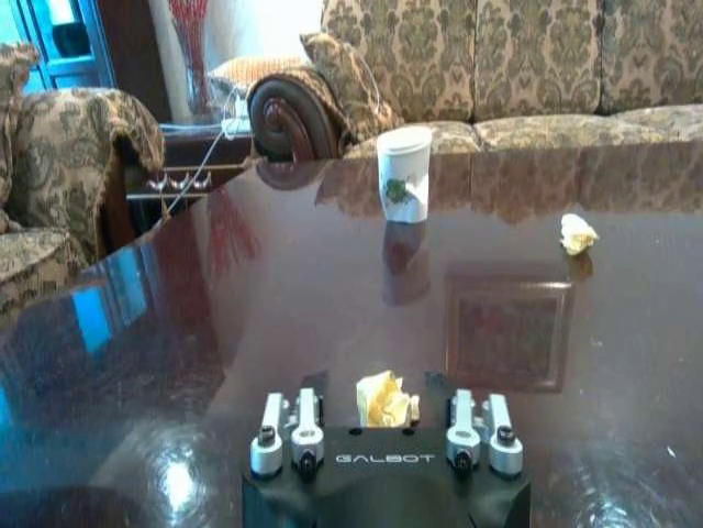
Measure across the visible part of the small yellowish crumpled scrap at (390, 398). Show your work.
Actual size: about 3.1 cm
Opposite edges: (357, 398), (412, 398)
Apparent size = 412 - 357 = 55 px
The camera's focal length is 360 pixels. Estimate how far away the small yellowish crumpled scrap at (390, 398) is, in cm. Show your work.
Depth = focal length * actual size / apparent size = 360 * 3.1 / 55 = 20.3 cm
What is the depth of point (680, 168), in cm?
54.4
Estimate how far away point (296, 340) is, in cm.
27.6
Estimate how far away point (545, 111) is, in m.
1.54
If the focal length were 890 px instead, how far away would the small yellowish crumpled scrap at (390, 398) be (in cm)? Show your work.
Depth = focal length * actual size / apparent size = 890 * 3.1 / 55 = 50.2 cm
